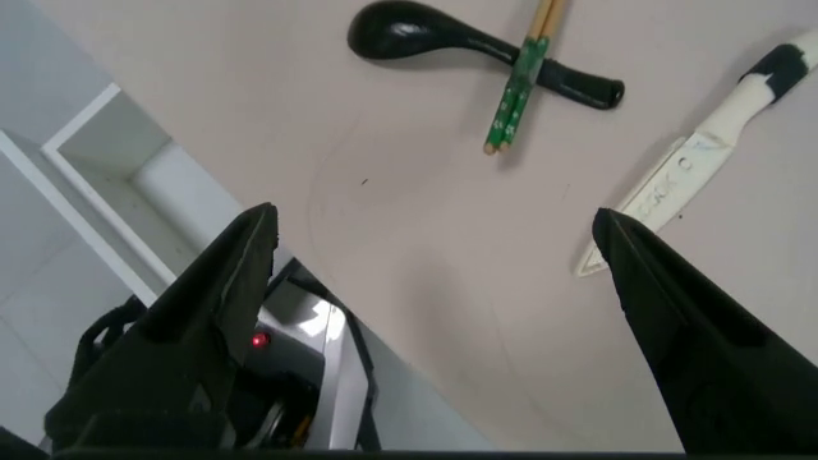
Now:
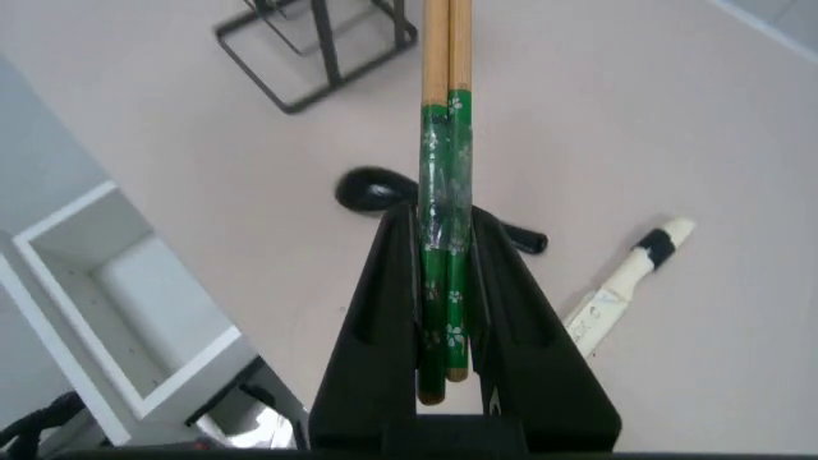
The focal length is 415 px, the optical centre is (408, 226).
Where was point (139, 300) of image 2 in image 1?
[178, 203]
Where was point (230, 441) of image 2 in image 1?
[289, 330]
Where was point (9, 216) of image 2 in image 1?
[48, 132]
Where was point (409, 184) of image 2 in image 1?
[445, 20]
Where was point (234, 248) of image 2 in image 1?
[237, 119]
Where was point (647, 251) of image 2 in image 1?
[765, 76]
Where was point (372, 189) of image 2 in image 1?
[394, 29]
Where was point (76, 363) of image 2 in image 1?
[124, 263]
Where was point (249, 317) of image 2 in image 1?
[261, 198]
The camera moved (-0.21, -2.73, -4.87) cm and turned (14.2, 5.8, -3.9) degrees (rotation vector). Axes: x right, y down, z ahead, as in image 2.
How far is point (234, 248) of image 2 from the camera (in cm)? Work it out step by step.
Match in image 1: (237, 119)
Lens distortion: small
Without the rotation = (237, 119) rotated by (-14.2, -5.8, 3.9) degrees = (197, 209)
Parallax in y = 209 - 248 = -39 px
Pixels from centre = 209 - 226 = -17 px
Depth = (focal length × move down - pixels from centre × move ahead) / parallax = (415 × (-2.73) - (-17) × (-4.87)) / (-39) = (-1132.95 - 82.79) / (-39) = -1215.74 / (-39) = 31.2 cm
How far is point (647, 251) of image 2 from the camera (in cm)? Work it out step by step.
Match in image 1: (765, 76)
Lens distortion: small
Without the rotation = (765, 76) rotated by (-14.2, -5.8, 3.9) degrees = (688, 211)
Parallax in x = 688 - 647 = 41 px
Pixels from centre = 688 - 408 = 280 px
Depth = (focal length × move right - pixels from centre × move ahead) / parallax = (415 × (-0.21) - 280 × (-4.87)) / 41 = (-87.15 - (-1363.6)) / 41 = 1276.45 / 41 = 31.1 cm
